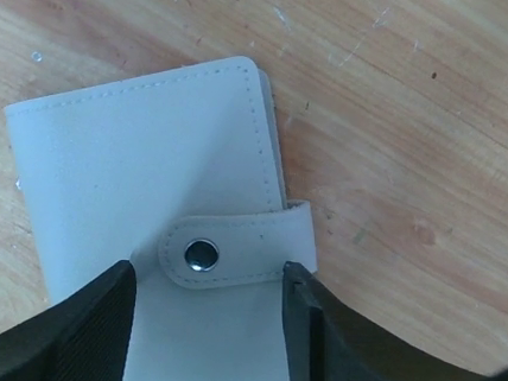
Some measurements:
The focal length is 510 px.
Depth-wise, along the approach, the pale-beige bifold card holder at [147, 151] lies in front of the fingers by 3 cm.
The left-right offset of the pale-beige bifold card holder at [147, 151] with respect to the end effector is 2 cm left.
